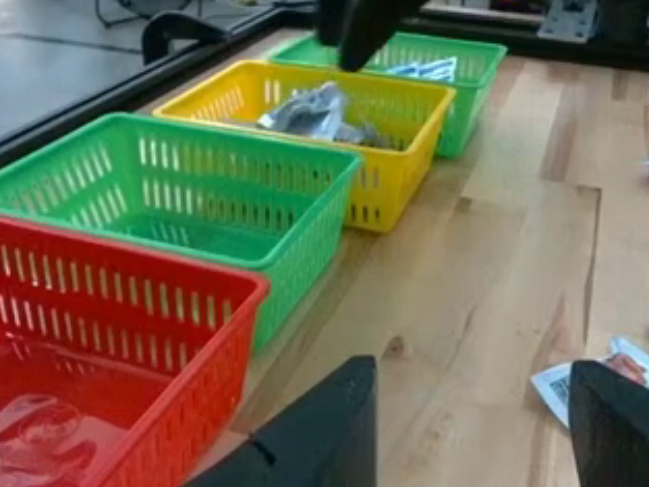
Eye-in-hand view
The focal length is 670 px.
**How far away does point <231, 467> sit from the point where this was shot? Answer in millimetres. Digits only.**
69

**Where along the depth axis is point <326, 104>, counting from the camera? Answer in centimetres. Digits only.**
45.9

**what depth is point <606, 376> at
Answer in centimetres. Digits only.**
9.3

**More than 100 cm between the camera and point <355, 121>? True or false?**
False

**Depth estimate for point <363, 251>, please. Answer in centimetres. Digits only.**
39.3

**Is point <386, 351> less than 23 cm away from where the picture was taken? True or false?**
False

